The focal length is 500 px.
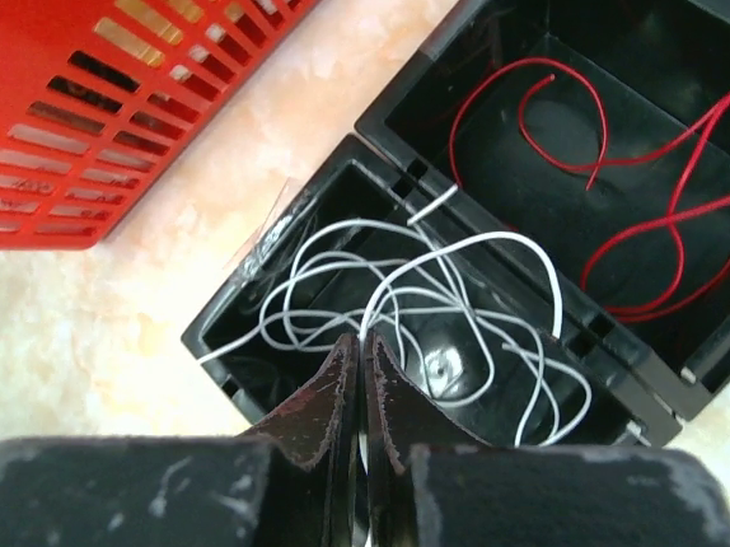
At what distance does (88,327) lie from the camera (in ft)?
1.128

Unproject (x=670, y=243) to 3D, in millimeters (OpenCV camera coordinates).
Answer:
(146, -14, 233)

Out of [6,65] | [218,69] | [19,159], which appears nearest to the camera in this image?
[6,65]

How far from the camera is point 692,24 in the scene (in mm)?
180

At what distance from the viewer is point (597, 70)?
25.0 cm

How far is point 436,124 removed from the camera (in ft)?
0.791

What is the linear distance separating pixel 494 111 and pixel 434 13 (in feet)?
0.237

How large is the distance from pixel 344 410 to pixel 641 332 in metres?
0.195

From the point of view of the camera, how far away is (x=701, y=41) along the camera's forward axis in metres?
0.184

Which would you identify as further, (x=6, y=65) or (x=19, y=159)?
(x=19, y=159)

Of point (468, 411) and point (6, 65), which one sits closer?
point (6, 65)

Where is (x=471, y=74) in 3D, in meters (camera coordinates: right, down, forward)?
(0.049, -0.092, 0.229)

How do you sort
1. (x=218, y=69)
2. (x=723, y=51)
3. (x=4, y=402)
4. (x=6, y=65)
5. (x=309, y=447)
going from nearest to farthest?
1. (x=309, y=447)
2. (x=723, y=51)
3. (x=6, y=65)
4. (x=218, y=69)
5. (x=4, y=402)

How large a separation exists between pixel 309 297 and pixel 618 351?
15.2 centimetres

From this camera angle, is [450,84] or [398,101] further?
[450,84]

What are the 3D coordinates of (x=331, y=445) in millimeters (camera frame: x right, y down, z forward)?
(-5, 25, 73)

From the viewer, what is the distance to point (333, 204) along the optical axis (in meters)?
0.219

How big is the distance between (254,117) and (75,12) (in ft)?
0.405

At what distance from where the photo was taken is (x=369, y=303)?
0.247 meters

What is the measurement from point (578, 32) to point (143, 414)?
33.4 centimetres

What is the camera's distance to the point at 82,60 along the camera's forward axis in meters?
0.226

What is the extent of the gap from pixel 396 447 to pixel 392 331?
198mm

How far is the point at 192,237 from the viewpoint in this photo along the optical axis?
0.323 m
